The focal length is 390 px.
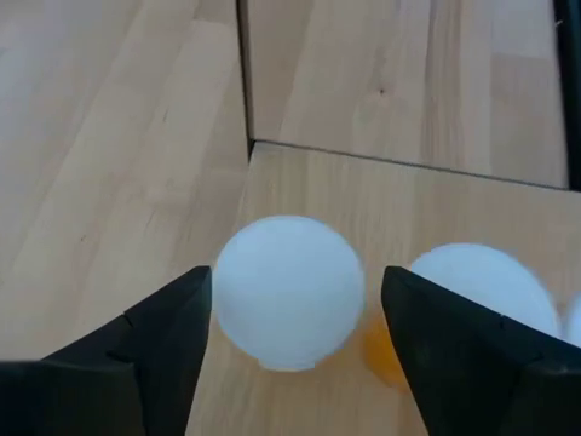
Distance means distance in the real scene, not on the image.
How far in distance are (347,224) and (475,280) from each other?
0.277ft

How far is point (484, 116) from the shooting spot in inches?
11.27

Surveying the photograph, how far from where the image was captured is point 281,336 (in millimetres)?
112

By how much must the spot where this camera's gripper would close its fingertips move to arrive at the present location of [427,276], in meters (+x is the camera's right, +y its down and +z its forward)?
(0.038, -0.003, 0.007)

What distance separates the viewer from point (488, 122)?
284 mm

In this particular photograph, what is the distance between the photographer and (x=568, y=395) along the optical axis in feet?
0.17

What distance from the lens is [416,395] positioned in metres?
0.09

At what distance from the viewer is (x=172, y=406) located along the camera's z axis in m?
0.07

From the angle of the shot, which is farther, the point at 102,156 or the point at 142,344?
the point at 102,156

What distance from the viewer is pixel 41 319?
21.6 centimetres

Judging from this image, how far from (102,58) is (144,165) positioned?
0.11 metres

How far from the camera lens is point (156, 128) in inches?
10.72

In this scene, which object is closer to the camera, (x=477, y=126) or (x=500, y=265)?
(x=500, y=265)

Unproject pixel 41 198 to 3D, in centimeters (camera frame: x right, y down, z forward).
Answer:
(-16.6, -1.3, 24.7)

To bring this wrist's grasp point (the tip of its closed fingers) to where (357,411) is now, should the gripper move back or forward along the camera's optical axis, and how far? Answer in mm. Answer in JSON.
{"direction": "forward", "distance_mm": 53}

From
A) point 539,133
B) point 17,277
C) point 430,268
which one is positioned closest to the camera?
point 430,268

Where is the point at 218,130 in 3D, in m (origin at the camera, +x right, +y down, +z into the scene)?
(-0.051, -0.062, 0.273)

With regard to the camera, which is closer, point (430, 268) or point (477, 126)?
point (430, 268)

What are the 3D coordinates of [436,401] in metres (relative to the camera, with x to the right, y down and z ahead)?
(0.029, 0.036, 0.080)

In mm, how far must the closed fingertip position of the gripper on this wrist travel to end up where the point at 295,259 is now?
10

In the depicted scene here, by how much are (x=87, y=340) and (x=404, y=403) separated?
5.56 inches

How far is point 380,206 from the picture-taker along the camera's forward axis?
0.20 meters

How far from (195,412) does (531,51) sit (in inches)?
13.49

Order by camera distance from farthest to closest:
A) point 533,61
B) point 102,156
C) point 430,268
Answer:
point 533,61
point 102,156
point 430,268

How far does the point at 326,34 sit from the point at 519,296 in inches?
10.34

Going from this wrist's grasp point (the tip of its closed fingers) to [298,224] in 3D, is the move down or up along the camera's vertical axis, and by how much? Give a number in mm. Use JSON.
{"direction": "up", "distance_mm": 18}

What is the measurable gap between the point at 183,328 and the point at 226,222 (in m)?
0.17
